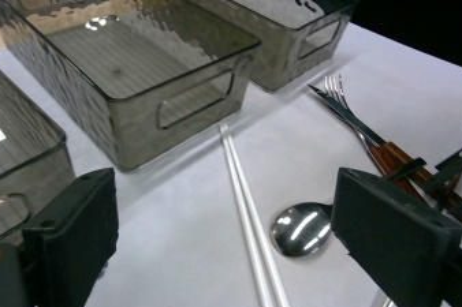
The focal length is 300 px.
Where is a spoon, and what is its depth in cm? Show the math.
Location: (301, 224)
Edges: (301, 203), (301, 255)
Apparent size = 255 − 203 = 52 px
Actual size ≈ 3.9 cm
Distance = focal length × actual size / apparent size = 300 × 3.9 / 52 = 22.5 cm
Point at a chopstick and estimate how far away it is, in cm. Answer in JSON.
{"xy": [245, 202], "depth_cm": 24.2}
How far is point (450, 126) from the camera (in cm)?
34.0
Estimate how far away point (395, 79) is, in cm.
39.6
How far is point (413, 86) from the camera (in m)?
0.39
